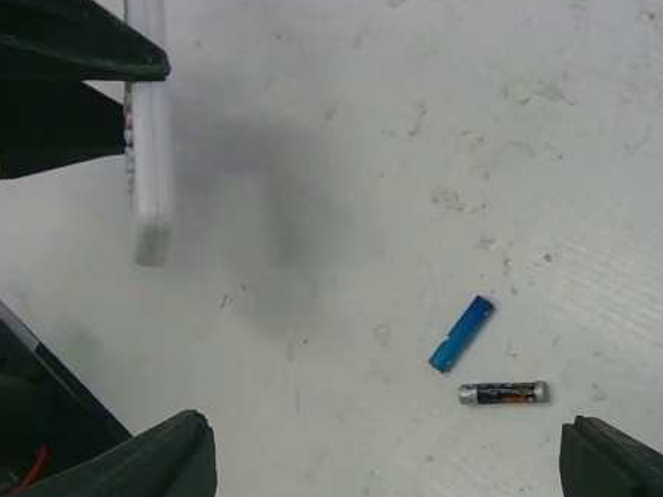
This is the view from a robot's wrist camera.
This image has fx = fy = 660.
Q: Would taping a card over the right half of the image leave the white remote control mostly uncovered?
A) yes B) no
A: A
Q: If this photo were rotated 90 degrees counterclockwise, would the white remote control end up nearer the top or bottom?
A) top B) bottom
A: B
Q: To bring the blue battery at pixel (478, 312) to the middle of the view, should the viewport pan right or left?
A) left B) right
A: B
